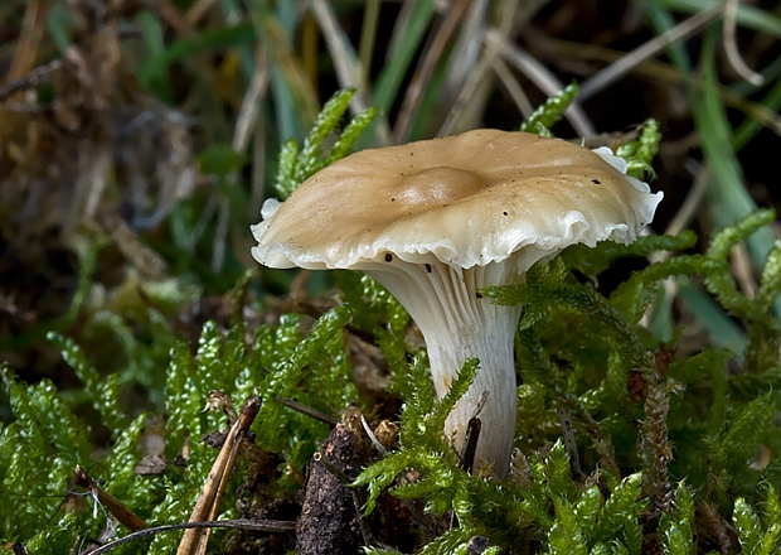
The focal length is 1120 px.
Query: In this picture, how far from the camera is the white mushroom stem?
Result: approx. 12.9 centimetres
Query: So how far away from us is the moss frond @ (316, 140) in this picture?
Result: approx. 16.0 centimetres
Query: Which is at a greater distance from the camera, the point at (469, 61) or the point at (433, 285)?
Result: the point at (469, 61)
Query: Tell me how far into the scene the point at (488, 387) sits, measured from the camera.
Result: approx. 12.8 centimetres
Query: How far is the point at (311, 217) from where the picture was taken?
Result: approx. 12.2 centimetres
